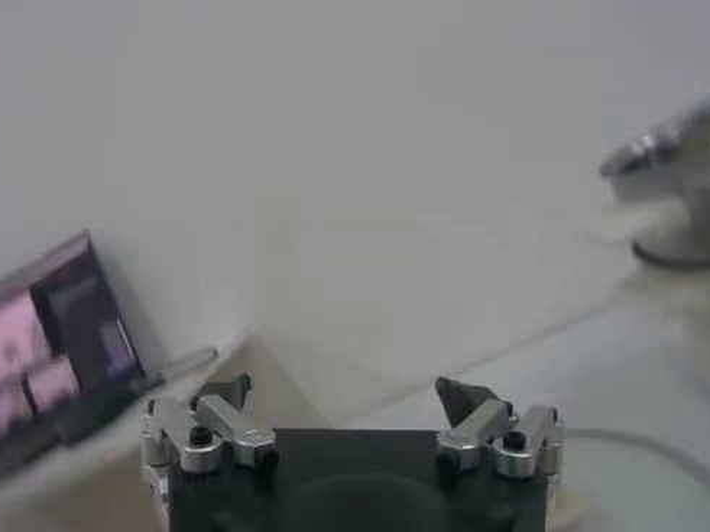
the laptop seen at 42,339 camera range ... 0.779 metres
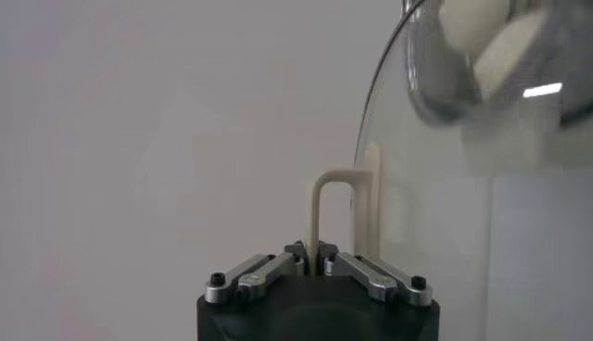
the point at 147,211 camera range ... 0.591 metres
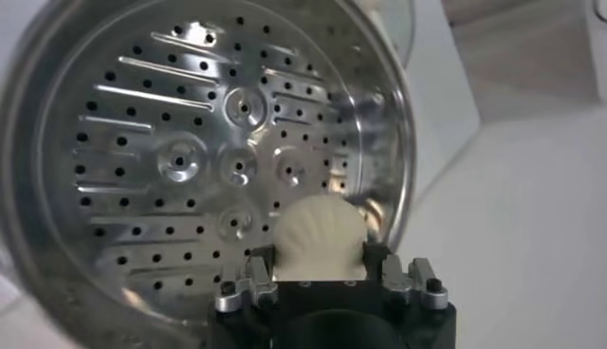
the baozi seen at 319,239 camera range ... 0.215 metres
